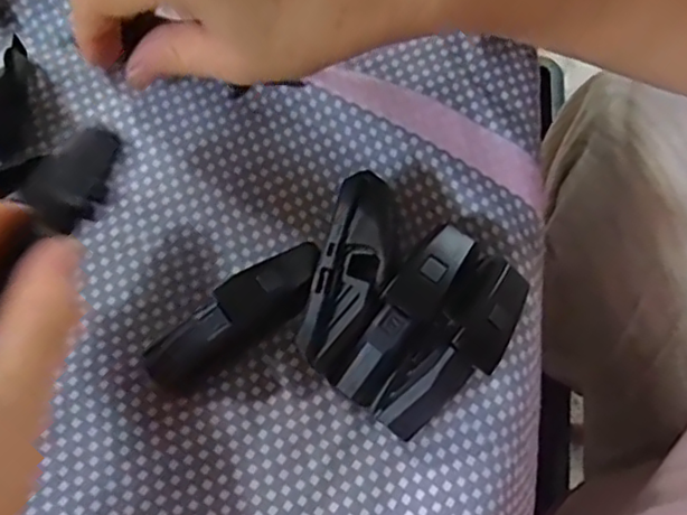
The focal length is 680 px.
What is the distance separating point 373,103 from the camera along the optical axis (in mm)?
270

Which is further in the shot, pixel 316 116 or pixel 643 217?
pixel 643 217

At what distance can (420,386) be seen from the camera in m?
0.222

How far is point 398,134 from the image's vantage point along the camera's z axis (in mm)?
267

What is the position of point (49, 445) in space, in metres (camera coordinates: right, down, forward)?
(-0.101, 0.064, 0.232)

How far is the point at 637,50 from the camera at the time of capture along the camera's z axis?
27.1 cm

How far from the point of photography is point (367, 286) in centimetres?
23.4

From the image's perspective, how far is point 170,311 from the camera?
0.250 metres

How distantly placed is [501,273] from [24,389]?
0.156 metres

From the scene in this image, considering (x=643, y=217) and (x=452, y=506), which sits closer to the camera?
(x=452, y=506)

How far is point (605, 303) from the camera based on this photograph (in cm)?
38.4

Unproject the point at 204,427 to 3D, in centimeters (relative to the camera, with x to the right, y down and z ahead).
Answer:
(-4.9, 5.9, 23.6)

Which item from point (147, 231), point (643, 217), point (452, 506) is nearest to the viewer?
point (452, 506)

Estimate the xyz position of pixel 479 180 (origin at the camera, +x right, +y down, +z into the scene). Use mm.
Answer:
(53, -30, 264)

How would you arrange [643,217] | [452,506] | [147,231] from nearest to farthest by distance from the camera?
[452,506] → [147,231] → [643,217]

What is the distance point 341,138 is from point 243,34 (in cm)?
6.8

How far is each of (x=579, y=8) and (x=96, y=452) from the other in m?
0.234

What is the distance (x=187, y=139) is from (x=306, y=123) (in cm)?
4.7

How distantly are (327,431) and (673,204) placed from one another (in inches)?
8.31

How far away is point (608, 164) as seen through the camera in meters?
0.351

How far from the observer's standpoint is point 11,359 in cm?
17.5

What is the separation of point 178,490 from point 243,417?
32 mm
